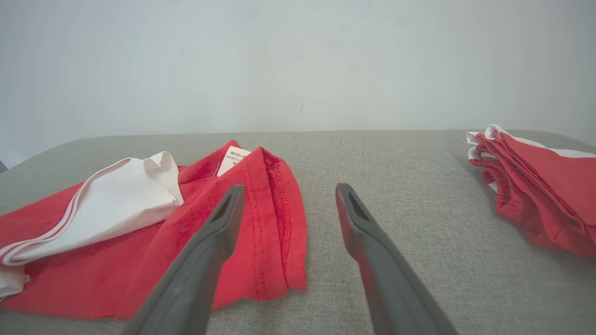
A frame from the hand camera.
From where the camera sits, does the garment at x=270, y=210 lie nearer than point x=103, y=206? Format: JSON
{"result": true}

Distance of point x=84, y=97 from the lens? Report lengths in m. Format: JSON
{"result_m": 0.625}

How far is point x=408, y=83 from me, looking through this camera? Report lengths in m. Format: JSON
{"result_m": 0.467}

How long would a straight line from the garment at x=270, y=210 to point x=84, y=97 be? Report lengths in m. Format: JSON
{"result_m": 0.795}

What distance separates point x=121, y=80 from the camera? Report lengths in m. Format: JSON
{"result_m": 0.577}

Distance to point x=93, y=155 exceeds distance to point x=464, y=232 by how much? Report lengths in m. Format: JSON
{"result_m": 0.209}

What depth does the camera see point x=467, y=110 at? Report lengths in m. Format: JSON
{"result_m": 0.473}

